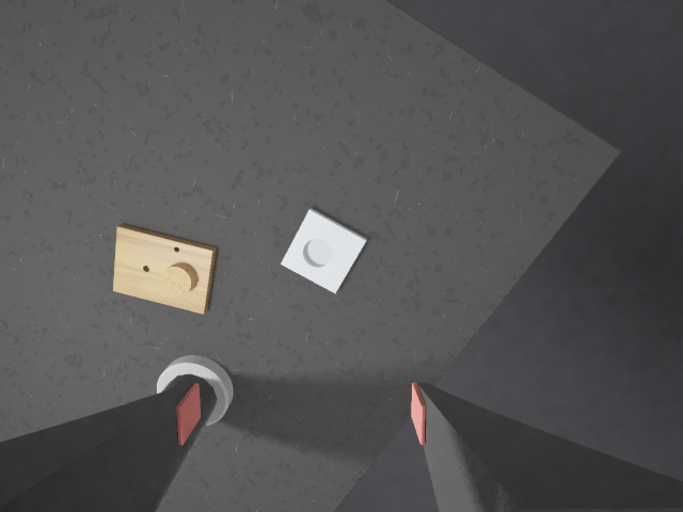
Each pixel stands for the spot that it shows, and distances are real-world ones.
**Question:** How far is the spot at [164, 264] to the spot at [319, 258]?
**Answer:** 17 cm

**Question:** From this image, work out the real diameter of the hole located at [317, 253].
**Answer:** 3 cm

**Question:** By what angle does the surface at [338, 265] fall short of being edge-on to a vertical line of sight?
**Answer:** 90°

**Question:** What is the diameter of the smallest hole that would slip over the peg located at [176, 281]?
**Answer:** 3 cm

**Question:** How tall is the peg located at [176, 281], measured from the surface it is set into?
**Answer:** 1 cm

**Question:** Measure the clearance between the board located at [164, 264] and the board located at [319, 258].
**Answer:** 8 cm

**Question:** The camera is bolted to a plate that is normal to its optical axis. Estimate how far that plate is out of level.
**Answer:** 19°

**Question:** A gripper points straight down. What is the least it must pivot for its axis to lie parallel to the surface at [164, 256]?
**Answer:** 90°

